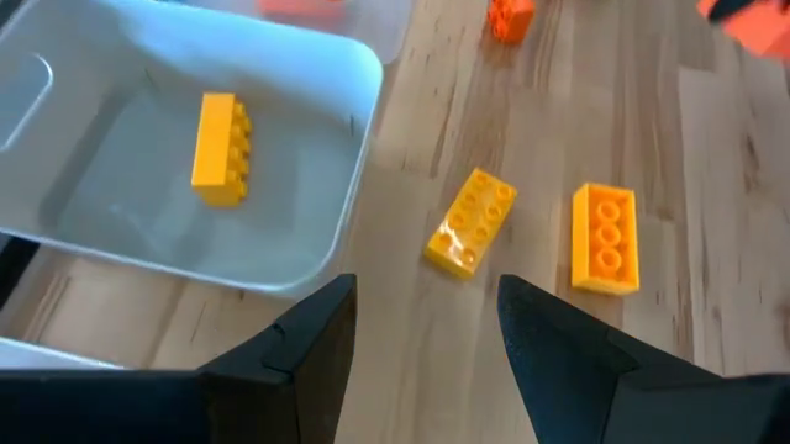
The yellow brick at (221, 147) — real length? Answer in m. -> ~0.071 meters
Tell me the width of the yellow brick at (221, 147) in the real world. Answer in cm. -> ~3.4 centimeters
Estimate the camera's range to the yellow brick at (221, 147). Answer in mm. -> ~238 millimeters
